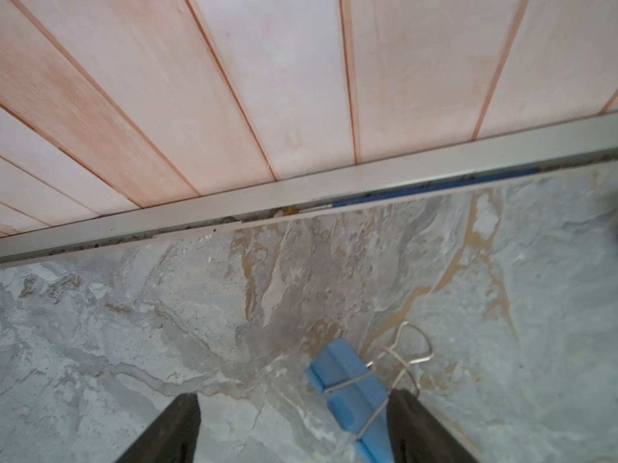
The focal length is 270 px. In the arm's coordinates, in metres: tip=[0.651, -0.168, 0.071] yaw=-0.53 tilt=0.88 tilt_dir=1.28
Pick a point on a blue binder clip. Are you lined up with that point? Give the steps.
Blue binder clip: at (341, 376)
Going straight down, the gripper lands at: (316, 390)
Error right in the picture ≈ 0.013 m
Error up in the picture ≈ 0.005 m
Picture right, in the arm's axes = (cos(yaw), sin(yaw)) = (cos(-0.53), sin(-0.53)) = (0.863, -0.506)
Picture up, in the arm's axes = (-sin(yaw), cos(yaw)) = (0.506, 0.863)
Move = error right × picture right + error up × picture up = 0.013 × (0.863, -0.506) + 0.005 × (0.506, 0.863) = (0.014, -0.002) m
New position = tip + move = (0.651, -0.168) + (0.014, -0.002) = (0.665, -0.170) m
Length of the move = √(0.014² + (-0.002)²) = 0.014 m
Lined up (within 0.02 m)? 0.014 < 0.02, so yes
